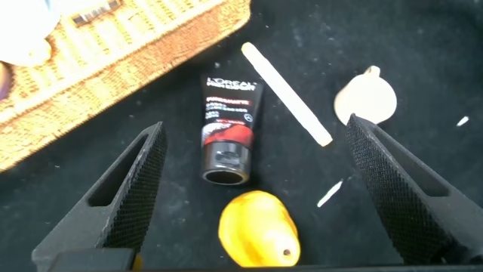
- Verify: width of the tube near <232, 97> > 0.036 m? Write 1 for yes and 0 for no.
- 1
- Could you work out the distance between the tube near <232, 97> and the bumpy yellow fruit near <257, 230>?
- Roughly 0.142 m.
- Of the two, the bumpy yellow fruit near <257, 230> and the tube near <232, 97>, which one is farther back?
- The tube is deeper.
